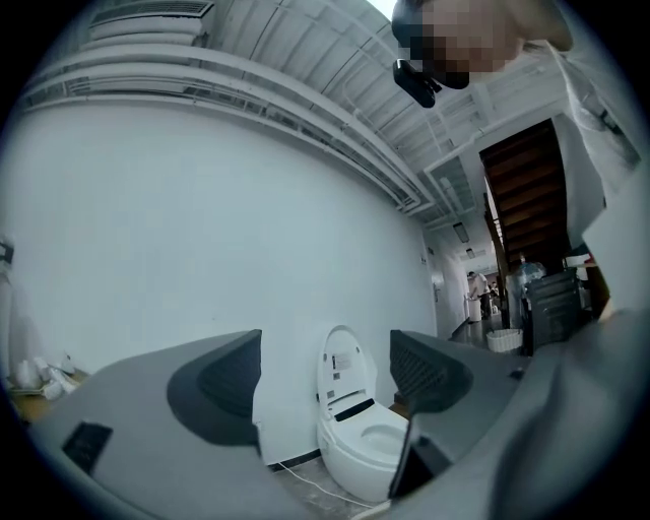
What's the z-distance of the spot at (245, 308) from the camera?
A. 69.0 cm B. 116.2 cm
A
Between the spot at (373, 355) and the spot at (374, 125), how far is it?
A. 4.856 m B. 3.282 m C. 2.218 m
C
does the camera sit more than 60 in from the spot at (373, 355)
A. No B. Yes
A
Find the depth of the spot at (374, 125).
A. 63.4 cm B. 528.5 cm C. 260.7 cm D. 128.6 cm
D
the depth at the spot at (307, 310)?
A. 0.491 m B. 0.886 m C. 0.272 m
B
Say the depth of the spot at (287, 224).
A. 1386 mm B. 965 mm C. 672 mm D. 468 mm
B
